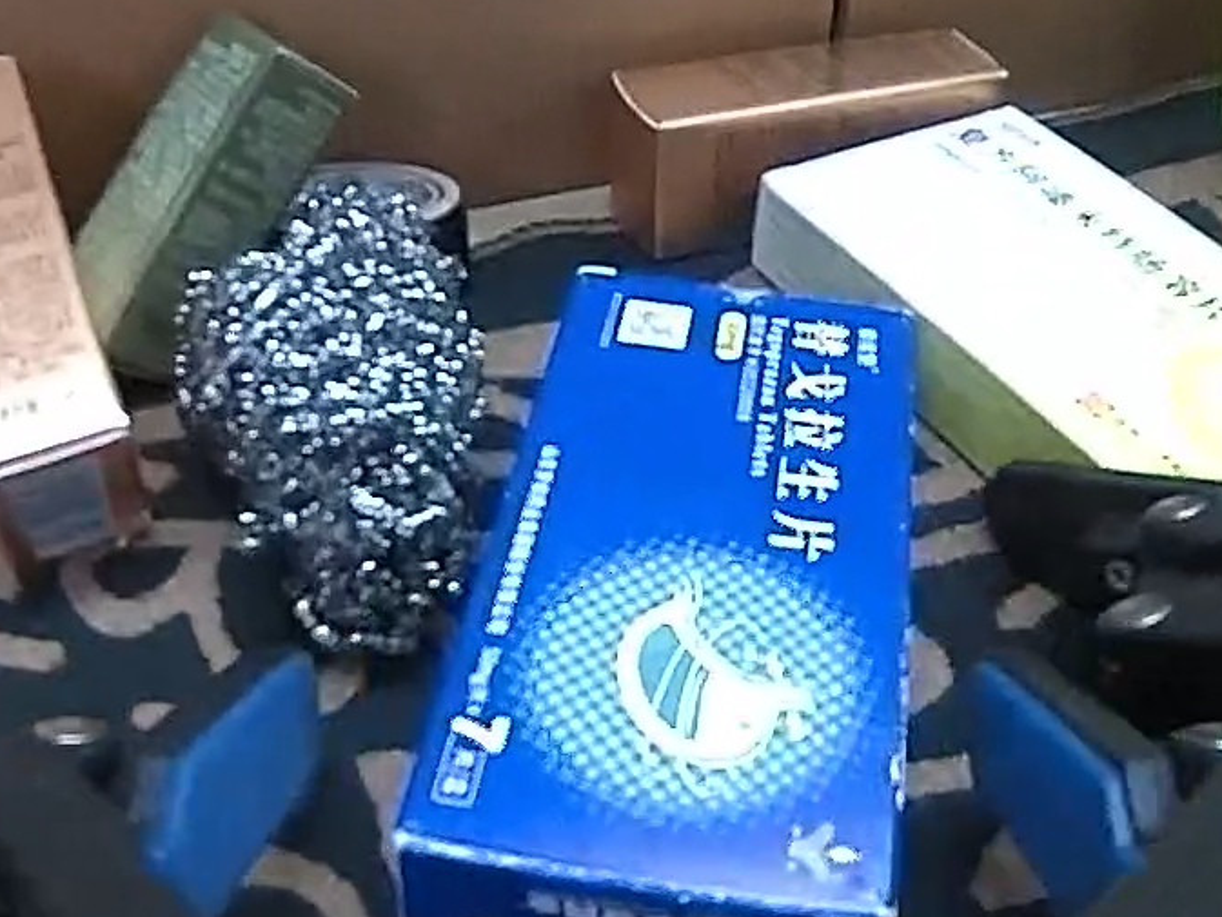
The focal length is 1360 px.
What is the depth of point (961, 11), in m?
0.30
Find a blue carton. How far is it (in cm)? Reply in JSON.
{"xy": [658, 754], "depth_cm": 15.2}
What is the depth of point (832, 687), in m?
0.16
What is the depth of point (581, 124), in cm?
28.0
